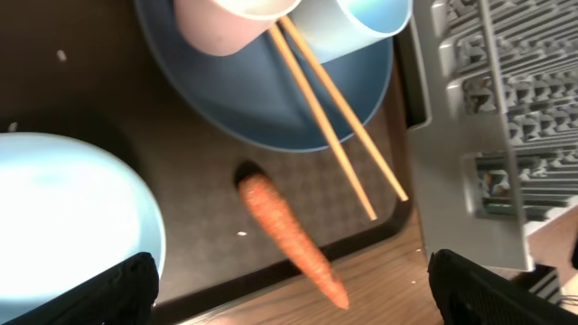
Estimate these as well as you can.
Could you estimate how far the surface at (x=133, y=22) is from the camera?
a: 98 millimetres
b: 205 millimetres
b: 205 millimetres

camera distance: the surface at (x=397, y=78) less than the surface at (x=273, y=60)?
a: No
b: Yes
a: No

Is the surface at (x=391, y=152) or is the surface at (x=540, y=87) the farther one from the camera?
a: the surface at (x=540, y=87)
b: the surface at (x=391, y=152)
a: the surface at (x=540, y=87)

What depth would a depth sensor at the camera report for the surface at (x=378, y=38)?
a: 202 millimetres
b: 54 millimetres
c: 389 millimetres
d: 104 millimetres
a: 202 millimetres

